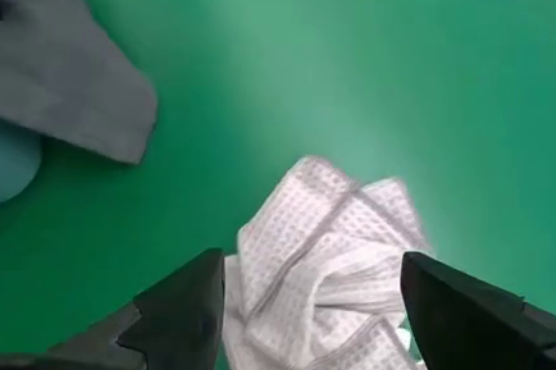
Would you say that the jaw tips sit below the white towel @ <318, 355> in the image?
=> no
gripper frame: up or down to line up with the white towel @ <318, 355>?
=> down
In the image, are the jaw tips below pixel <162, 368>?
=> no
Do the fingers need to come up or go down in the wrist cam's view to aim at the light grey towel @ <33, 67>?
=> up
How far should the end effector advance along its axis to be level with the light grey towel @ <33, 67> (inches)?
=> 8.1 inches
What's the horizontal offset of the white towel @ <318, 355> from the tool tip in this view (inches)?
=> right: 0.6 inches
